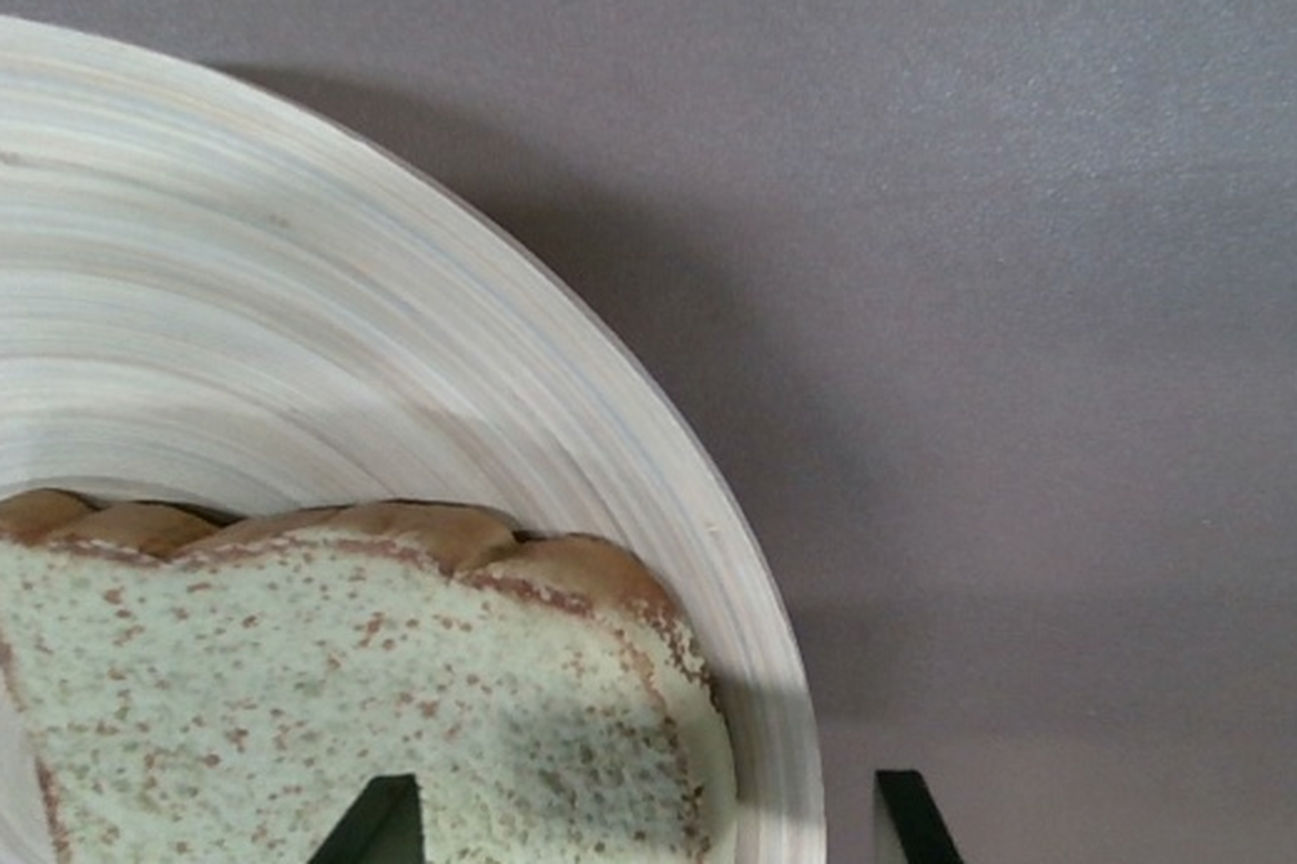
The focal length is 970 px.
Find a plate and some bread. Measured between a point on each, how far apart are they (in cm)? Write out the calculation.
Plate: at (187, 295), depth ≈ 16.6 cm
Bread: at (215, 680), depth ≈ 17.3 cm
Offset in the image plane ≈ 6.9 cm
Depth offset = 17.3 - 16.6 = 0.7 cm
Straight-line distance = √(offset in the image plane² + depth offset²) = √(6.9² + 0.7²) = 6.9 cm
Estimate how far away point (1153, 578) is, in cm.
20.6
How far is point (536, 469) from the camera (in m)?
0.170
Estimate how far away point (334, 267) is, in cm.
15.9
